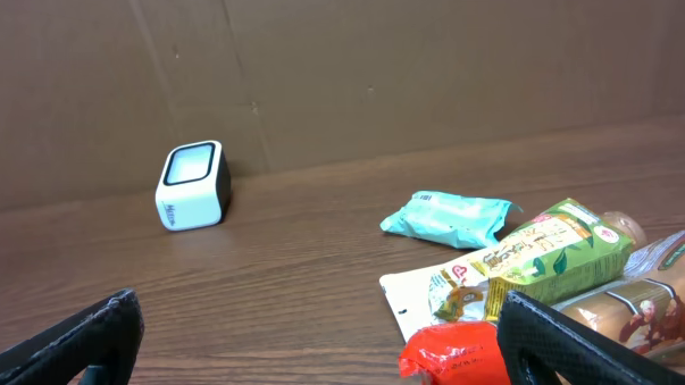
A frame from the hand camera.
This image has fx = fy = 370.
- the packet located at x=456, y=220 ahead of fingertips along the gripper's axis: 26.4 centimeters
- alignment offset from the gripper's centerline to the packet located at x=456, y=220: 14.4 centimeters to the right, 13.0 centimeters down
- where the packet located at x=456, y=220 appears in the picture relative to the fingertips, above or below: above
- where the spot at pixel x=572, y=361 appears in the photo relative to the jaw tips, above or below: below
